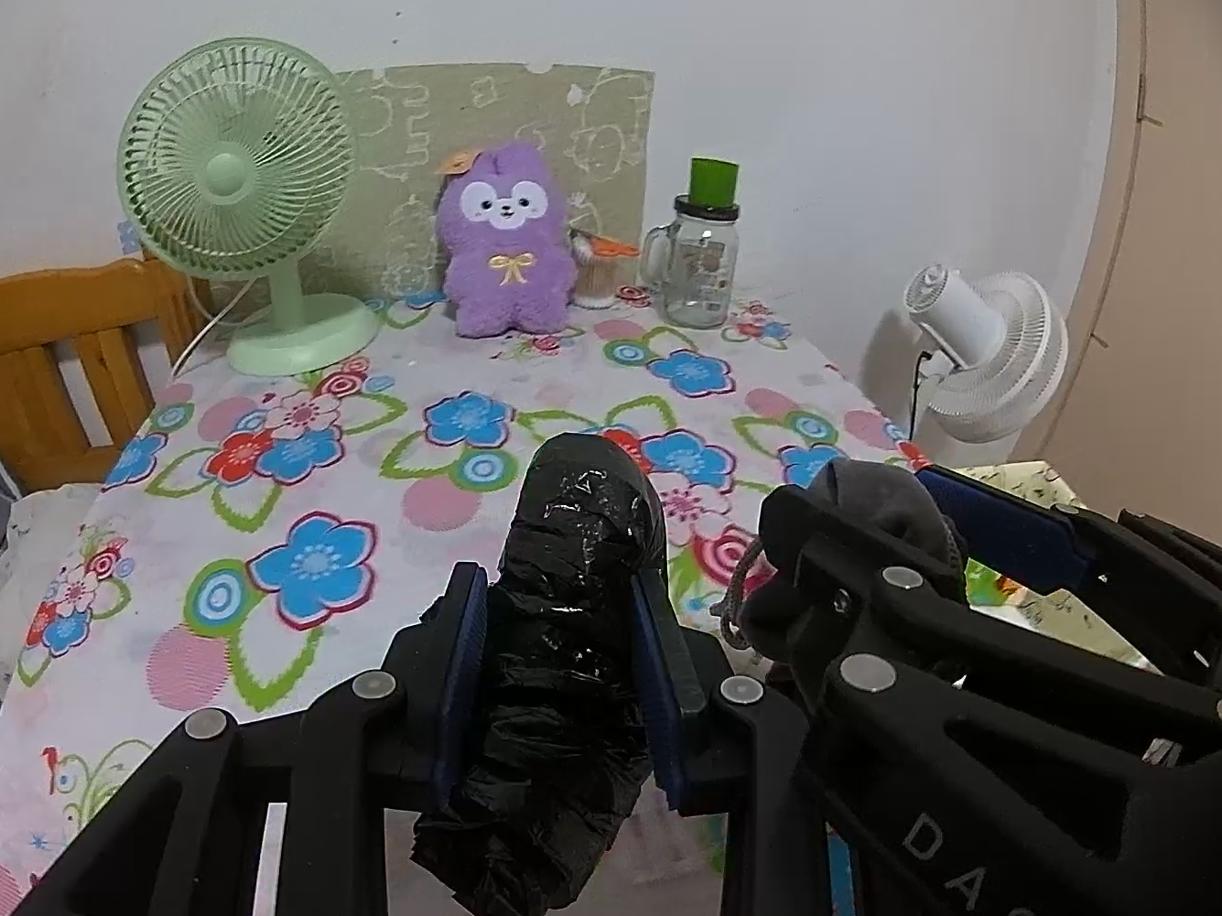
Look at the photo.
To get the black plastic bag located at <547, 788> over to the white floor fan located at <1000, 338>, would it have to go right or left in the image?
right
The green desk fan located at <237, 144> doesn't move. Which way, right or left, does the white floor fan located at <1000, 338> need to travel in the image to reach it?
left
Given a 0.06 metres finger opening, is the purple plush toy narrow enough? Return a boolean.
false
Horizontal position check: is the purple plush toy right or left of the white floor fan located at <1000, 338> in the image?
left
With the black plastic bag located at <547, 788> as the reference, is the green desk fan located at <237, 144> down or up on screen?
up
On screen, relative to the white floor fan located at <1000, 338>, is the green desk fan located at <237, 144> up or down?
up
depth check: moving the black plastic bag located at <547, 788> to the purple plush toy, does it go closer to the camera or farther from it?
farther
